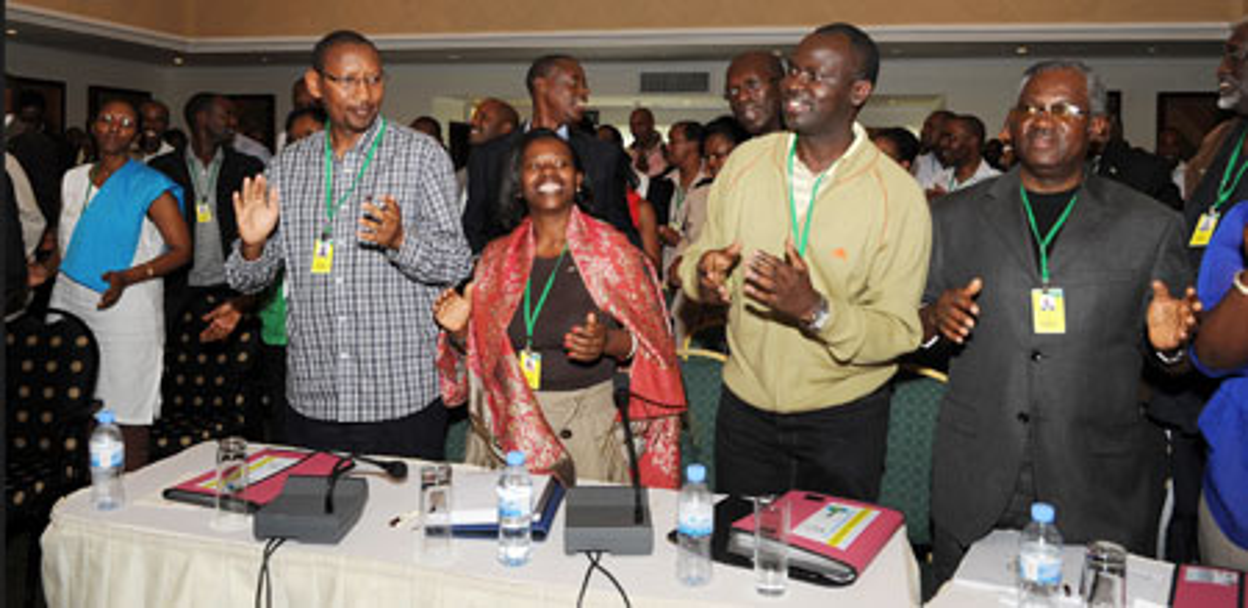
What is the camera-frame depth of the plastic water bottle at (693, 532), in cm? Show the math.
Edge pixels: (699, 464), (692, 586)
Actual size parallel to the image plane ≈ 21.8 cm
Size in pixels = sqrt((699 - 692)^2 + (586 - 464)^2) = 122 px
Focal length ≈ 980 px
Distance = focal length * actual size / size in pixels = 980 * 21.8 / 122 = 175.1 cm
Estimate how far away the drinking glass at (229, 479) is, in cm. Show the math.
Edge pixels: (227, 438), (232, 531)
Actual size parallel to the image plane ≈ 19.5 cm
Size in pixels = sqrt((232 - 227)^2 + (531 - 438)^2) = 93 px
Distance = focal length * actual size / size in pixels = 980 * 19.5 / 93 = 205.5 cm
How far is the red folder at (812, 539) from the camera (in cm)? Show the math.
Edge pixels: (732, 522), (881, 551)
Actual size parallel to the image plane ≈ 28.7 cm
Size in pixels = sqrt((881 - 732)^2 + (551 - 522)^2) = 152 px
Distance = focal length * actual size / size in pixels = 980 * 28.7 / 152 = 185.0 cm
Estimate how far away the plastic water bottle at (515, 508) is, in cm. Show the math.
Edge pixels: (513, 450), (516, 566)
Actual size parallel to the image plane ≈ 21.3 cm
Size in pixels = sqrt((516 - 513)^2 + (566 - 450)^2) = 116 px
Distance = focal length * actual size / size in pixels = 980 * 21.3 / 116 = 179.9 cm
